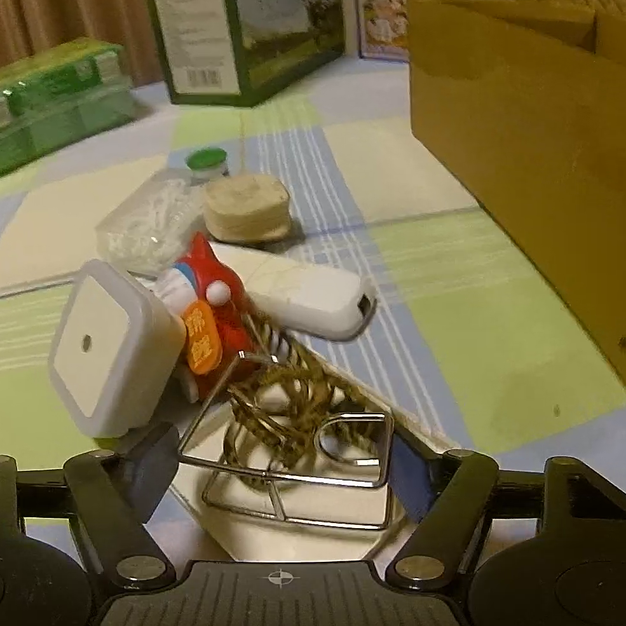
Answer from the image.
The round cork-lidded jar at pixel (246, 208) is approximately 5.1 cm in width.
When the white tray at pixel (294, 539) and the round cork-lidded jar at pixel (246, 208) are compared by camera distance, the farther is the round cork-lidded jar.
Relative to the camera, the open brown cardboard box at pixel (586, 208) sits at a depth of 18.5 cm.
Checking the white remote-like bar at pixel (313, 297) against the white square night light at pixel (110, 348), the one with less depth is the white square night light.
